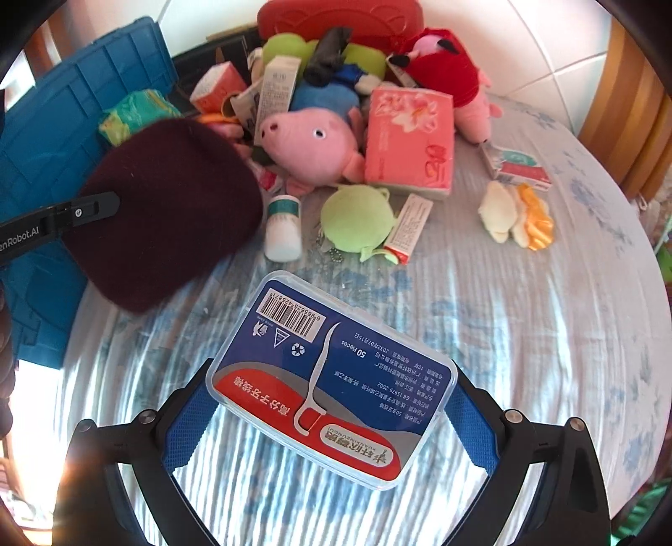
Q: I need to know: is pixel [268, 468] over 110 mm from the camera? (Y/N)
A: Y
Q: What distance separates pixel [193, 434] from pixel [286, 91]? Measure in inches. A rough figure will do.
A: Around 12 in, point to point.
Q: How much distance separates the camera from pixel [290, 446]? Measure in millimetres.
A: I'd say 77 mm.
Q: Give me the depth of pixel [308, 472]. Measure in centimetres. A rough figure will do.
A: I'd estimate 16 cm.
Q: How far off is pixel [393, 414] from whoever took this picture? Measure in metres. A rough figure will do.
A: That's 0.08 m.
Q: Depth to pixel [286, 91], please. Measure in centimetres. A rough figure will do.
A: 22 cm, roughly.
